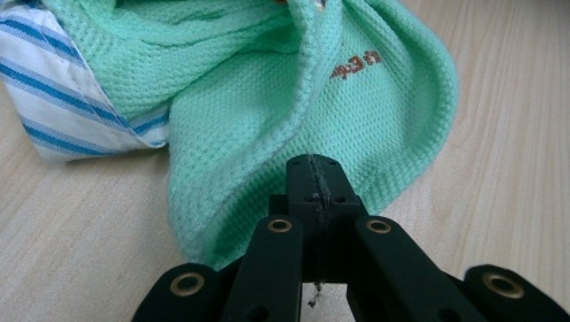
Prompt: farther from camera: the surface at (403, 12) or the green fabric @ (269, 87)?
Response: the surface at (403, 12)

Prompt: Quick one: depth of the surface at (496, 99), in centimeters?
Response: approx. 15.7 cm

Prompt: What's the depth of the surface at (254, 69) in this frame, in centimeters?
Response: approx. 10.1 cm

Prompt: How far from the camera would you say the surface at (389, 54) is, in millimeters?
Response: approx. 142 mm

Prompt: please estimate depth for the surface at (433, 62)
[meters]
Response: approx. 0.138 m

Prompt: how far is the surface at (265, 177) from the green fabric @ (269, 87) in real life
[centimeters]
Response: approx. 3.1 cm

